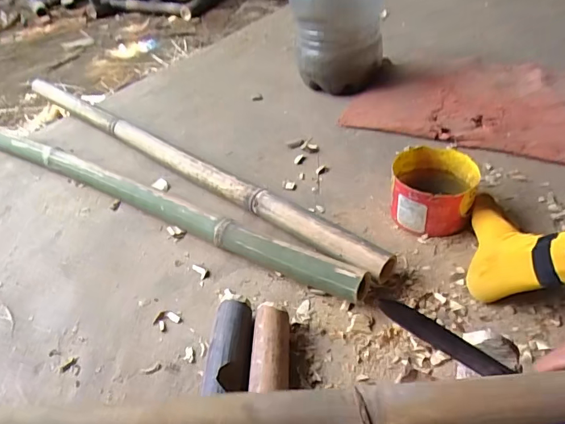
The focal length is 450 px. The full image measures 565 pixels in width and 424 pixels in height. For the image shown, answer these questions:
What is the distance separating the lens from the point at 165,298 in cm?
75.7

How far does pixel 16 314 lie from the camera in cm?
75.7

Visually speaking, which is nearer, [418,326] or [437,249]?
[418,326]

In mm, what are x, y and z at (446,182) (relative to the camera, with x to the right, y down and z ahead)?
(301, -55, 824)

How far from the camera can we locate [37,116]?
1.751 m

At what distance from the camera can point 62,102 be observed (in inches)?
50.79

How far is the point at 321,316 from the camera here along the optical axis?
69.4 centimetres

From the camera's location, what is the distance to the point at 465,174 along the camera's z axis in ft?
2.624

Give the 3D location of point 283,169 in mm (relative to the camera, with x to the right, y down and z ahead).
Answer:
(2, -94, 987)

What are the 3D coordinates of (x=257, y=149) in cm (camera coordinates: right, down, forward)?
(-6.0, -14.7, 105.7)

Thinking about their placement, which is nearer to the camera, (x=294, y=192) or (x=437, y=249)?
(x=437, y=249)

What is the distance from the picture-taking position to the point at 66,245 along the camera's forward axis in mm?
875

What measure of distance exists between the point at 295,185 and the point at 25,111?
1435 mm

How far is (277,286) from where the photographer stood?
74.4 cm

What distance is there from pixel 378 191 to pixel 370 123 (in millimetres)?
228

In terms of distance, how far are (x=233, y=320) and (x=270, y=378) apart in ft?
0.344

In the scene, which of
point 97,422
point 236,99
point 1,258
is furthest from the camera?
point 236,99

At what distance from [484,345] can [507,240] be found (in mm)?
193

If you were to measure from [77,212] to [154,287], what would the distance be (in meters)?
0.309

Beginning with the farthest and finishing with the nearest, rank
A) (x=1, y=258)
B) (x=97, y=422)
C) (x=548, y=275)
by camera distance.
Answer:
(x=1, y=258) > (x=548, y=275) > (x=97, y=422)

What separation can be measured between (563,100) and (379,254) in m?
0.610

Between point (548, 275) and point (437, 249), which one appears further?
point (437, 249)

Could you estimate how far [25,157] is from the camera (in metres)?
1.118
